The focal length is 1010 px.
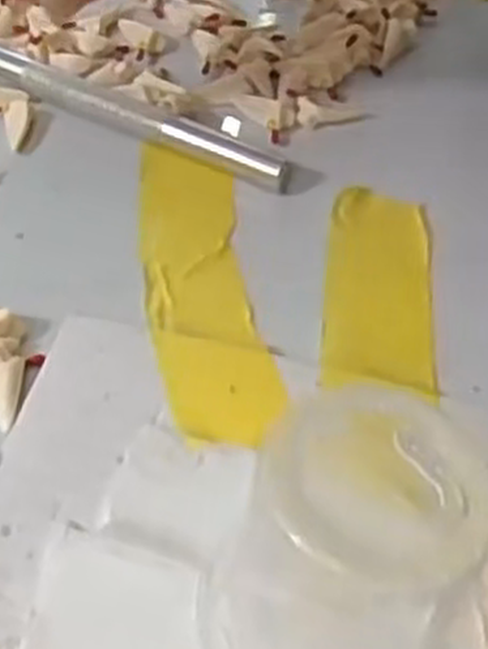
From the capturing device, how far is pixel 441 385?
0.611 feet

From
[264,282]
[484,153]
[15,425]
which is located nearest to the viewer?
[15,425]

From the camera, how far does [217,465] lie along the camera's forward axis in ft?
0.543

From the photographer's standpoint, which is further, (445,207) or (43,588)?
(445,207)

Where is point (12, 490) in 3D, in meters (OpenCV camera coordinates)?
(-0.037, 0.026, 0.164)

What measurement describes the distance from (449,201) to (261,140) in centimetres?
4.3

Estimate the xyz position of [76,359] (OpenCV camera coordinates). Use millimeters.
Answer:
(-30, 6, 183)

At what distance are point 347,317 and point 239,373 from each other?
0.026 metres

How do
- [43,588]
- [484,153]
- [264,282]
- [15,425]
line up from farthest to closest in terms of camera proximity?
[484,153] > [264,282] > [15,425] > [43,588]

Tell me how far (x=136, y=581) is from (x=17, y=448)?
0.033 meters

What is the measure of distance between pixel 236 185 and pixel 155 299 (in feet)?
0.119

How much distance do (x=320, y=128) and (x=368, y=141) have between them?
0.011m

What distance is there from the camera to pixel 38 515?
16.0 cm

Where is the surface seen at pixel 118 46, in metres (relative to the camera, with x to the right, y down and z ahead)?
(-0.032, -0.071, 0.252)

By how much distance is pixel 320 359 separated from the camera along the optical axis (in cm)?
18.6

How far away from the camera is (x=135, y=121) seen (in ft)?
0.737

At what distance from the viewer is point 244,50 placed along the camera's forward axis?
245mm

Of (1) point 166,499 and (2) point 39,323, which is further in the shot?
(2) point 39,323

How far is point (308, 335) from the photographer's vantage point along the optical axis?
191mm

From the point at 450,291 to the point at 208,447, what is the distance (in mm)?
64

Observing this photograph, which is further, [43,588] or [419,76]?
[419,76]

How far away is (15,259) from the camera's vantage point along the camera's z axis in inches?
7.91

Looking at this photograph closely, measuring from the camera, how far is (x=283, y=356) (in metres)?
0.186
